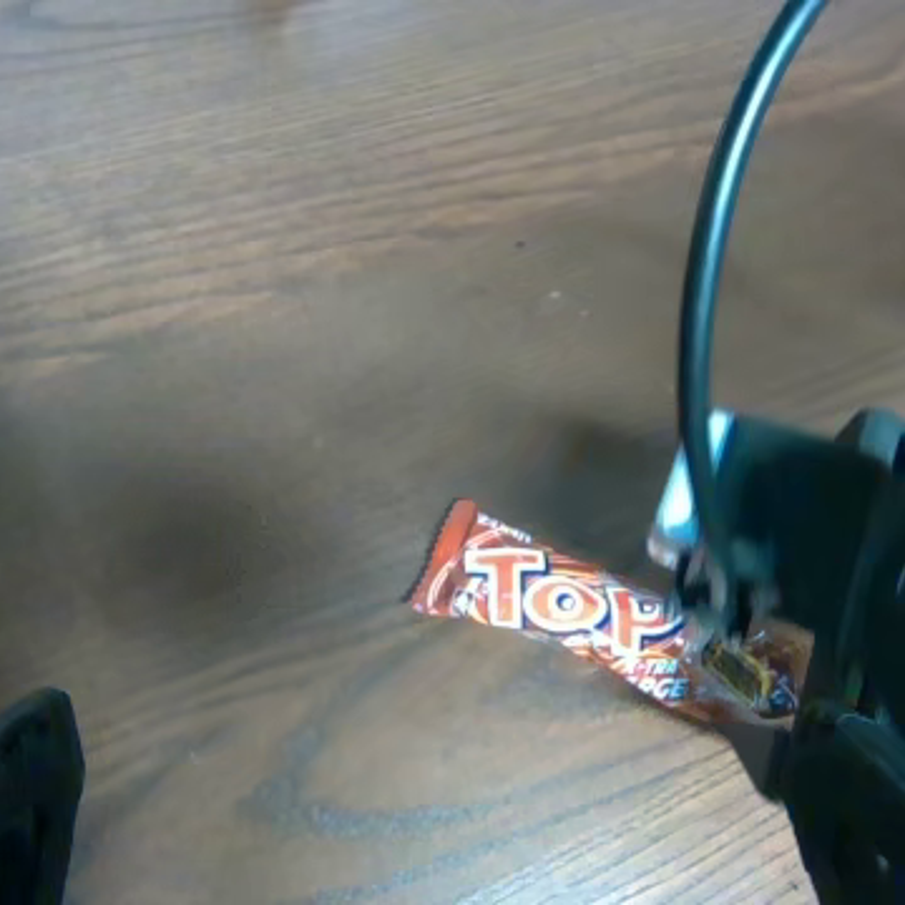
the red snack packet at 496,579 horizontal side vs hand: right
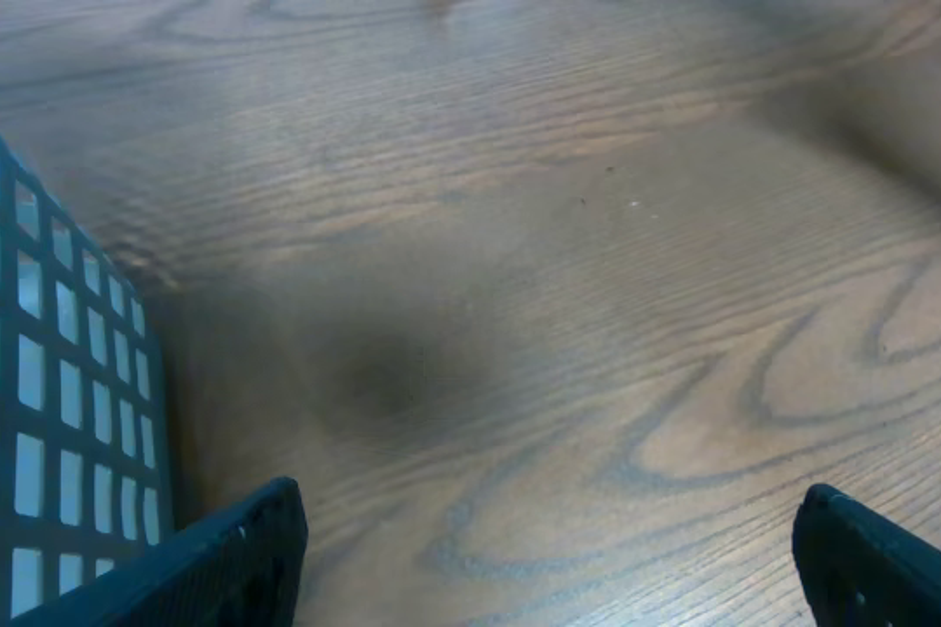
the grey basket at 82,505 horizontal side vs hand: left
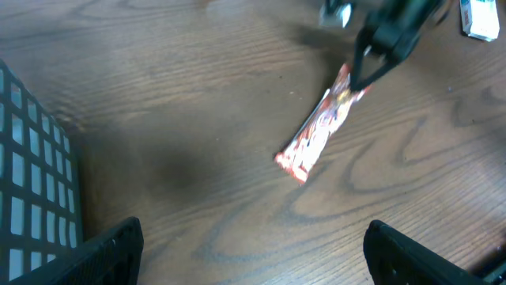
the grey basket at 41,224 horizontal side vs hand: left
